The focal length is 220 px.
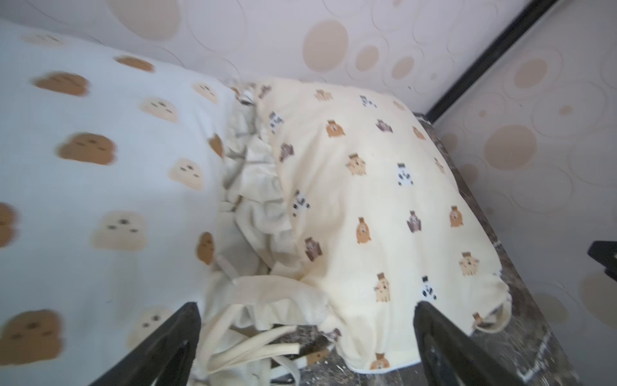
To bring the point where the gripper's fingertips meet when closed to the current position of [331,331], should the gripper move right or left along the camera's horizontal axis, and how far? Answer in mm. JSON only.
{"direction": "right", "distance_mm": 26}

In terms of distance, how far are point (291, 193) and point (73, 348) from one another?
0.775ft

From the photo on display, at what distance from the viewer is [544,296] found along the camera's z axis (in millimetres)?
485

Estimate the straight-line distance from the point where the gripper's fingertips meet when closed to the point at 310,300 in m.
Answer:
0.13

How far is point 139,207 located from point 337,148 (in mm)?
236

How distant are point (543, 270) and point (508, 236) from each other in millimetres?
87

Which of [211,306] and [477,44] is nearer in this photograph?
[211,306]

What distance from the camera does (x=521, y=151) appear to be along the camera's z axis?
0.52 m

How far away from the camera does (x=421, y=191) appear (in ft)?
1.04

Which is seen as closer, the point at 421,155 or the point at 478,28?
the point at 421,155

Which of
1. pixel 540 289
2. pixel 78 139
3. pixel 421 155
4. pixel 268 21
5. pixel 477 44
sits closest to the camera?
pixel 78 139

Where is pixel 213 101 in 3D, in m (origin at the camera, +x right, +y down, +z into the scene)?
(-0.138, -0.126, 0.322)

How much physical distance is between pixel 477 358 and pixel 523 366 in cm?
49.9

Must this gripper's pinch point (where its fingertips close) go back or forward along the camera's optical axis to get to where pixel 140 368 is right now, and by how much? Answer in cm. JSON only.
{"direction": "back", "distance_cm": 3.2}

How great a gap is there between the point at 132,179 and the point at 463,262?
0.43m

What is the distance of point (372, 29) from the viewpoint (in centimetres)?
46.6

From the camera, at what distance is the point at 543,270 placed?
48.7 cm

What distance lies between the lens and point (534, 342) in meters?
0.40

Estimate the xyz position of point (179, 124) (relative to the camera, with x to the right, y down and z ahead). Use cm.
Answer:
(-15.4, -7.8, 26.2)

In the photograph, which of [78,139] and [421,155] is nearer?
[78,139]

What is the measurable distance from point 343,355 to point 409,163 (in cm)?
25.5

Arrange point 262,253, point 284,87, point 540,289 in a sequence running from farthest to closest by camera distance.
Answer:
1. point 540,289
2. point 284,87
3. point 262,253

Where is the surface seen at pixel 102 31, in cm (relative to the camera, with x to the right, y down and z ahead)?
(-35.2, -25.9, 37.1)

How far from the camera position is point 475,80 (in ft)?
1.96

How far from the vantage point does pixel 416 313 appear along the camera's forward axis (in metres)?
0.10

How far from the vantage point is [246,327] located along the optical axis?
0.24m

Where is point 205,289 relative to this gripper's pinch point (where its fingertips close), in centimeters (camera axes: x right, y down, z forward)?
(-10.1, 4.0, 11.9)
